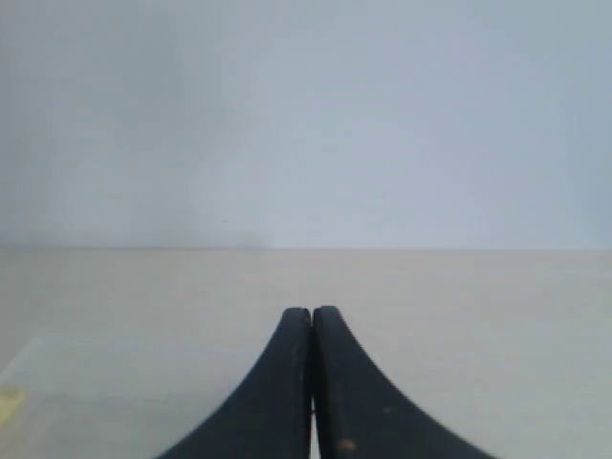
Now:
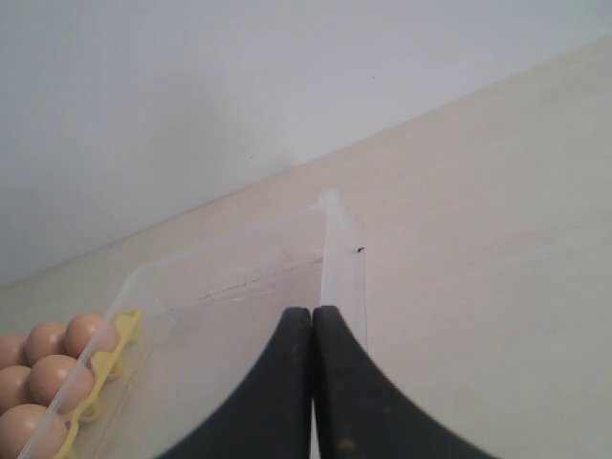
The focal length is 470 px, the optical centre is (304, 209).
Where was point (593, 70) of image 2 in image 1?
[610, 293]
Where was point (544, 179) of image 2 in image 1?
[553, 420]
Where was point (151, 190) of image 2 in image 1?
[113, 219]
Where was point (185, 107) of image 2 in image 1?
[191, 154]
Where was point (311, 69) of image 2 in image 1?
[340, 172]
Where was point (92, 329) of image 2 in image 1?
out of view
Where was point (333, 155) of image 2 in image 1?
[324, 261]
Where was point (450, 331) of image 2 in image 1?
out of view
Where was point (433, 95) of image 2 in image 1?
[447, 244]
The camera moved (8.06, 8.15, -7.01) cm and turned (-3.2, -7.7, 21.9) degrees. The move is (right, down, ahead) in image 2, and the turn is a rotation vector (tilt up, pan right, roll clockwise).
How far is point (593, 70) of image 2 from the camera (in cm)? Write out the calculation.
In image 1: (610, 293)
Lens distortion: small
Corrected for the turn = (610, 293) rotated by (3.2, 7.7, -21.9) degrees = (713, 129)
Shift in x = 713 - 593 = 120 px
Pixels from centre = 713 - 304 = 409 px
Depth = (focal length * move right - pixels from centre * move ahead) / shift = (470 * 8.06 - 409 * (-7.01)) / 120 = (3788.2 - (-2867.09)) / 120 = 6655.29 / 120 = 55.5 cm
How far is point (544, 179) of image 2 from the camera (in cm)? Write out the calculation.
In image 1: (553, 420)
Lens distortion: small
Corrected for the turn = (553, 420) rotated by (3.2, 7.7, -21.9) degrees = (697, 281)
Shift in x = 697 - 544 = 153 px
Pixels from centre = 697 - 304 = 393 px
Depth = (focal length * move right - pixels from centre * move ahead) / shift = (470 * 8.06 - 393 * (-7.01)) / 153 = (3788.2 - (-2754.93)) / 153 = 6543.13 / 153 = 42.8 cm
